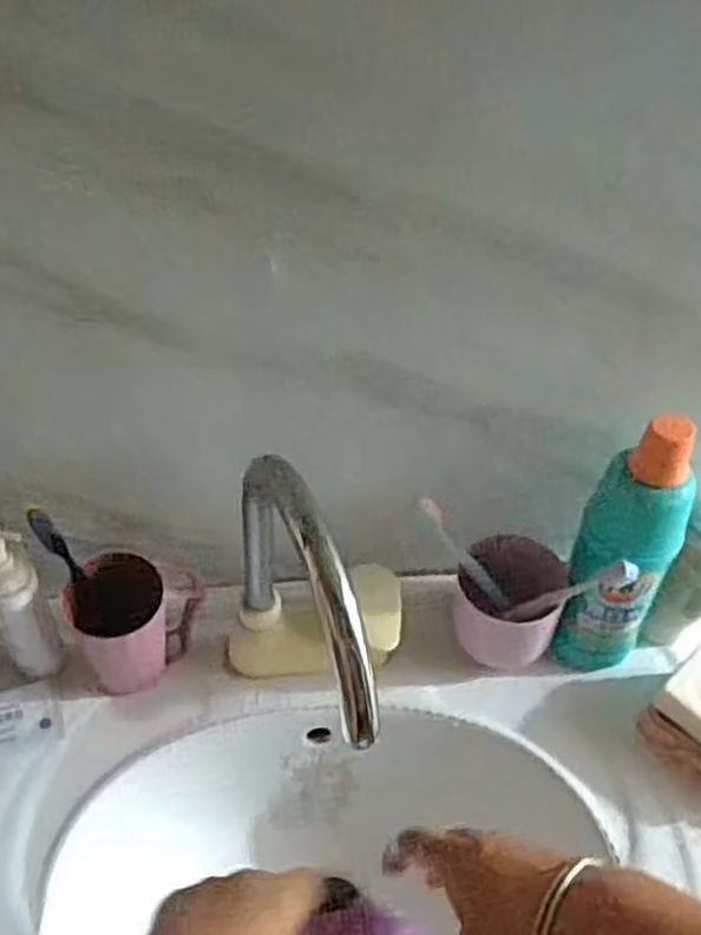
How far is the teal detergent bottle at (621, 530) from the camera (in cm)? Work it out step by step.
Endpoints: (666, 414), (590, 672)
Actual size ≈ 20.6 cm
Size in pixels = √((666 - 590)² + (672 - 414)²) = 269 px
Focal length ≈ 880 px
Depth = focal length · actual size / size in pixels = 880 · 20.6 / 269 = 67.4 cm
